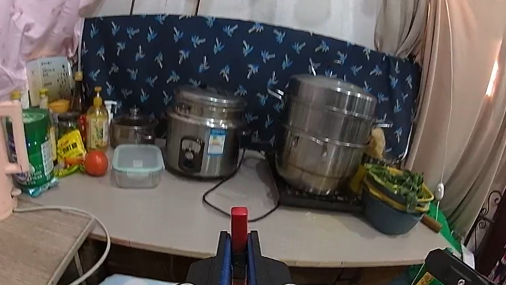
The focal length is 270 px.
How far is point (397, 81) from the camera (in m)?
0.918
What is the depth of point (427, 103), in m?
0.865
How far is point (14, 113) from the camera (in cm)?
37.2
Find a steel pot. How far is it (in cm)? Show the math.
Location: (205, 117)
Edge pixels: (167, 130), (241, 135)
Size in the image = √((241 - 167)² + (135 - 130)²) = 74 px
Real size ≈ 22.1 cm
Depth = focal length × real size / size in the image = 270 × 22.1 / 74 = 80.6 cm
